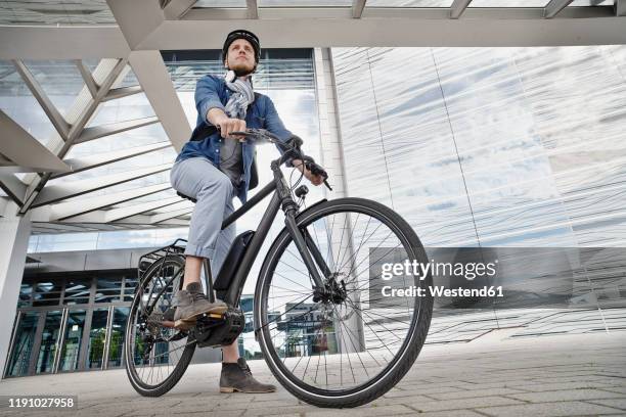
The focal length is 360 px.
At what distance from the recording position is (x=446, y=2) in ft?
13.1

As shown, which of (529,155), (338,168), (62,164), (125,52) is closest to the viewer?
(125,52)

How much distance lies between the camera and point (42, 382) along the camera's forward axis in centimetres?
567

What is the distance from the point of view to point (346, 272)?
1.35 meters

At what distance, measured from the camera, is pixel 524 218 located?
7789mm

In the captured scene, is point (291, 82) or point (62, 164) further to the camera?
point (291, 82)

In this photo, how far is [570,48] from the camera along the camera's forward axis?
834 centimetres

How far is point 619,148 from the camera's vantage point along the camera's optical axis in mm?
7395

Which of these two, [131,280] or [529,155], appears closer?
[529,155]

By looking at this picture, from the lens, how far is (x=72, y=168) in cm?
730

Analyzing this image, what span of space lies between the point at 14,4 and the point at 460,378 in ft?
16.0

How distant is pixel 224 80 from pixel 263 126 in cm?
31

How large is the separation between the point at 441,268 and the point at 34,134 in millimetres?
8245

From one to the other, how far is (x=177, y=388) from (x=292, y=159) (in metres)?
1.69

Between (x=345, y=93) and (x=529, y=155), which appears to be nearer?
(x=529, y=155)

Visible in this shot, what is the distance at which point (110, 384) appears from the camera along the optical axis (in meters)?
3.39

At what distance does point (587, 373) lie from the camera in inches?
57.2

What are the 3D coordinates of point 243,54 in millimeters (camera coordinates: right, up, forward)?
(-368, 821, 1941)

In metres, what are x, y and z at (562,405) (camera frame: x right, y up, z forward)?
(0.62, -0.49, 0.91)

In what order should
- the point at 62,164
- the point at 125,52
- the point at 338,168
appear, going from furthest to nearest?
1. the point at 338,168
2. the point at 62,164
3. the point at 125,52

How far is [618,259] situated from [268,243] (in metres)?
7.90

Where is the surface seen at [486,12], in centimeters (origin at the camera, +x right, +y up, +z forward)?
(191, 216, 402)

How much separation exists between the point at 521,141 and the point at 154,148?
803 cm
